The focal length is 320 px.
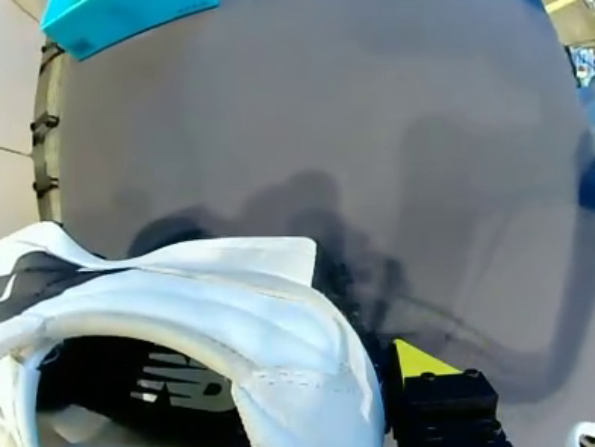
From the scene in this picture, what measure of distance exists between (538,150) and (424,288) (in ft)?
0.988

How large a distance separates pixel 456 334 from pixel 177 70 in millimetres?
591

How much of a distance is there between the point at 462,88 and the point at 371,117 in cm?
15.8

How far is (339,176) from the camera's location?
0.426 meters

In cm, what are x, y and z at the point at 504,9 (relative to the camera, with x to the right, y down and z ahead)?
(36.3, -41.2, 40.8)

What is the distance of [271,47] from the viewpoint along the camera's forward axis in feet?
1.424

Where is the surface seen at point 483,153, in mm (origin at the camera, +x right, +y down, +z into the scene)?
(274, -106, 412)

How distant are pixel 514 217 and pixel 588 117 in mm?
604

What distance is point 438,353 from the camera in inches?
16.34

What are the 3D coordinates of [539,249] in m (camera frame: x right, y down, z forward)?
(0.382, 0.044, 0.403)

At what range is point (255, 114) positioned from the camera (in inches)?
17.10

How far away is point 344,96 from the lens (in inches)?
16.79

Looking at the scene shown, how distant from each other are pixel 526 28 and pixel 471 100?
9.35 inches

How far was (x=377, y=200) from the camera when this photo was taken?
0.422 m

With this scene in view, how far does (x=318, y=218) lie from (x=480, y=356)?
1.090 feet

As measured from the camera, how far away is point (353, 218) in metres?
0.425

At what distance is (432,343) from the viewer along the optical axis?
0.416m

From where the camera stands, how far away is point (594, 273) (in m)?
0.392
